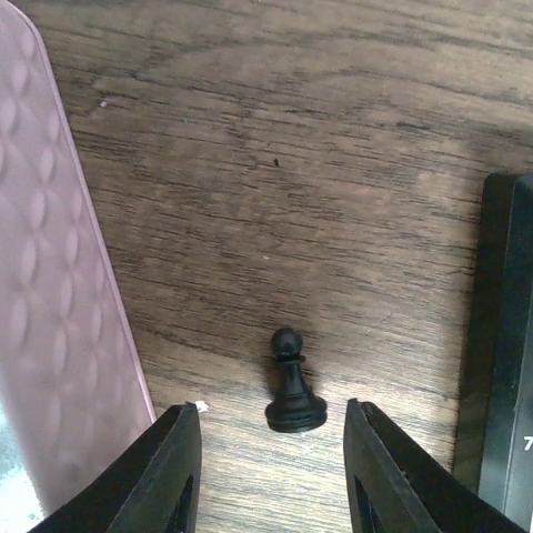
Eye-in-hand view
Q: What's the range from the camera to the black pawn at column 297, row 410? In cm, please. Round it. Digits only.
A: 11
